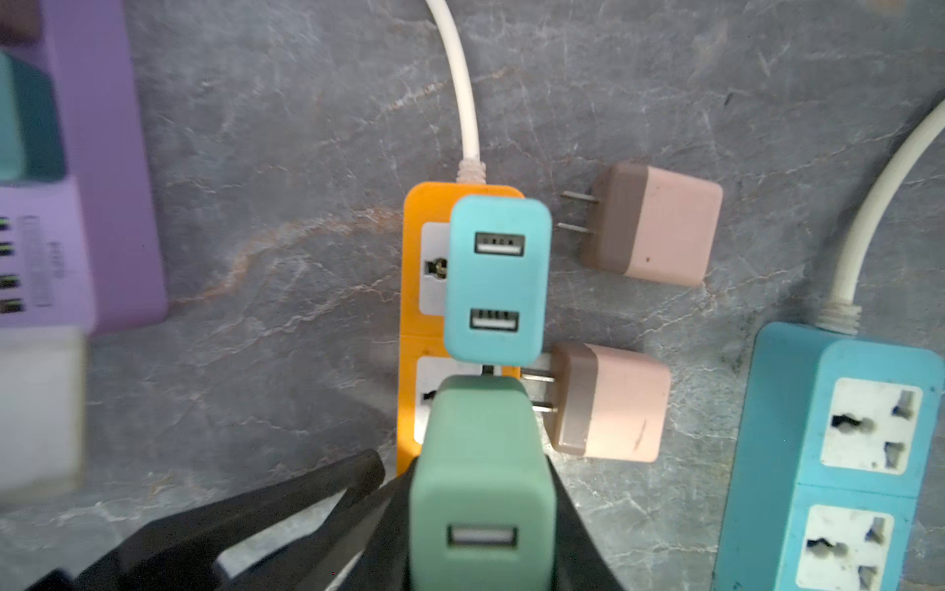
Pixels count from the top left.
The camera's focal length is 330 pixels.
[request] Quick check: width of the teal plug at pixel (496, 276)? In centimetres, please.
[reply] I'd put it at 2.5 cm.
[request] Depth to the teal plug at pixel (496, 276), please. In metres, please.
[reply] Estimated at 0.083 m.
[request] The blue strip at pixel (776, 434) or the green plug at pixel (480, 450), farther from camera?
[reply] The blue strip is further away.
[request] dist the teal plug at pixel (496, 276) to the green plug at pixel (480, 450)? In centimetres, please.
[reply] About 3.8 cm.
